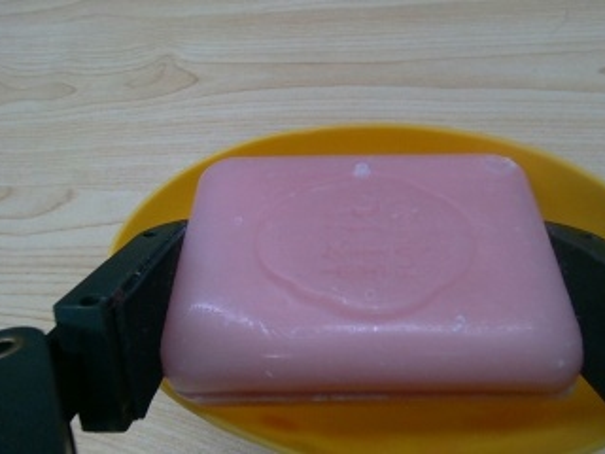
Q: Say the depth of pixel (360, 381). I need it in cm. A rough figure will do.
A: roughly 7 cm
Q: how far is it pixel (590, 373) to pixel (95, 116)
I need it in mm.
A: roughly 215 mm
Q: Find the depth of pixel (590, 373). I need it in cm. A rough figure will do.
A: roughly 7 cm
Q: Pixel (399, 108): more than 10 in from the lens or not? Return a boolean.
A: false
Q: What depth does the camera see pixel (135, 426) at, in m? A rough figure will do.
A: roughly 0.14 m
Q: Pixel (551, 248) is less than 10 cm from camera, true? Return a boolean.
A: true
